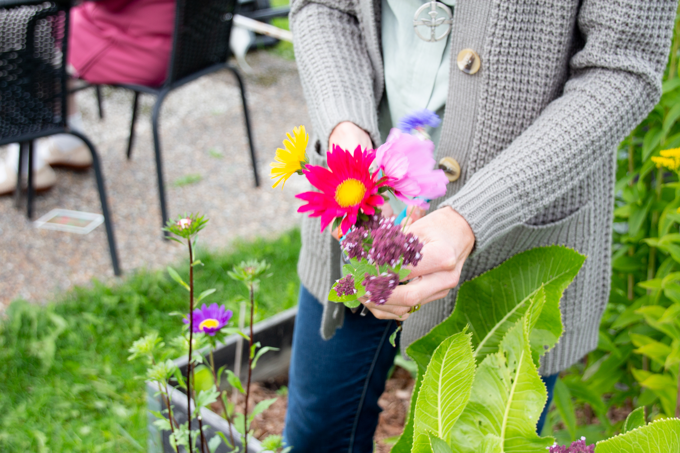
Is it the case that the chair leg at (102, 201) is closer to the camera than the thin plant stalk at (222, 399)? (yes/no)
no
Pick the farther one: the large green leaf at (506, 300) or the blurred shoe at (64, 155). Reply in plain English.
Between the large green leaf at (506, 300) and the blurred shoe at (64, 155), the one lying at greater depth is the blurred shoe.
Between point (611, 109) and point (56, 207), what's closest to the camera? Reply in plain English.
The nearer to the camera, of point (611, 109) and point (56, 207), is point (611, 109).
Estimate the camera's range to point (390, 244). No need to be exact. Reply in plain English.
The range from the camera to point (390, 244) is 74cm.
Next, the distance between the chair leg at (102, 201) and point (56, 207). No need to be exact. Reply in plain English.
The Euclidean distance from the chair leg at (102, 201) to point (56, 207) measures 53cm.
